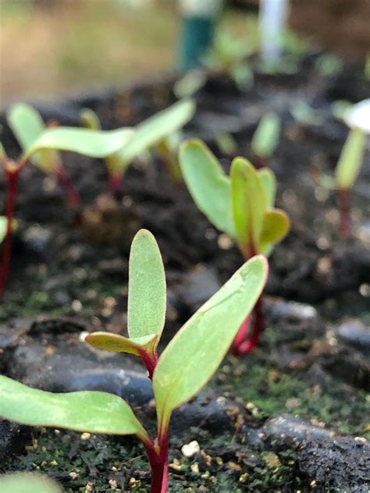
<question>How wide is the green leaf at pixel (206, 339), so I know how far to open the claw, in centimeters? Digits only.</question>
<answer>0.7</answer>
<question>What's farther from the viewpoint: the plant sprout at pixel (236, 211) or the red stem at pixel (344, 212)?</question>
<answer>red stem</answer>
<question>How big is the green leaf at pixel (206, 339) along its longest side, in centimeters? Digits only.</question>
<answer>3.1</answer>
<question>Let me know the length of the red stem at pixel (344, 212). In centimeters, please. Digits only.</question>
<answer>1.4</answer>
<question>The plant sprout at pixel (236, 211) length, in centimeters? Digits only.</question>
<answer>4.4</answer>
